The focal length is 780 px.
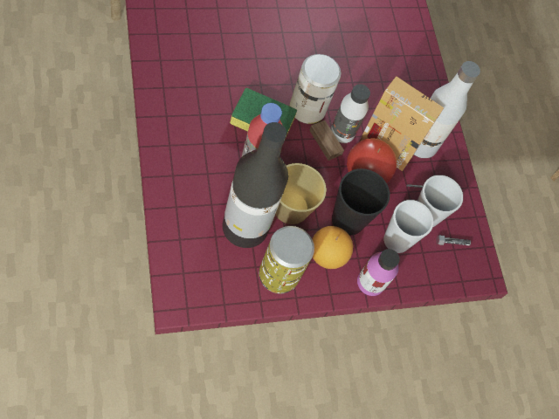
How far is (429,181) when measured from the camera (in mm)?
1279

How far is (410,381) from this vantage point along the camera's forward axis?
196.0cm

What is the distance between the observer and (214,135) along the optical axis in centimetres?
134.2

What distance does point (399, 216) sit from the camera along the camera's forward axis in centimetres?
128.2

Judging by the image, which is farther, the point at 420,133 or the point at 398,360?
the point at 398,360

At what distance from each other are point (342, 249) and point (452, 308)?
935 millimetres

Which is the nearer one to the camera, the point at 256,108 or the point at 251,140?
the point at 251,140

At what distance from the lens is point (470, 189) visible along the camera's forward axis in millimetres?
1382

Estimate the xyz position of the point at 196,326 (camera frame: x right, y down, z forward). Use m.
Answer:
(-0.127, 0.179, 1.204)

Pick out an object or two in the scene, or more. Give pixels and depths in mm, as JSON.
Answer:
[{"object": "cup", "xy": [410, 223], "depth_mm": 1295}, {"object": "bottle", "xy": [378, 272], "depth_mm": 1193}]

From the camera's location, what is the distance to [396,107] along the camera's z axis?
125.3cm

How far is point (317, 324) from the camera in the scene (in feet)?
6.507

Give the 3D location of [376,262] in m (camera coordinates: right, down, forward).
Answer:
(0.147, 0.081, 1.194)

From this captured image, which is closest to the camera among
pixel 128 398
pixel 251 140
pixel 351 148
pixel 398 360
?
pixel 251 140

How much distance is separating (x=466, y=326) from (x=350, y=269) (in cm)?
88.3

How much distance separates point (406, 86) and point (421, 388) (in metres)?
0.970

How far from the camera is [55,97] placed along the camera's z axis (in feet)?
7.009

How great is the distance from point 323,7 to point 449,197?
1.515 feet
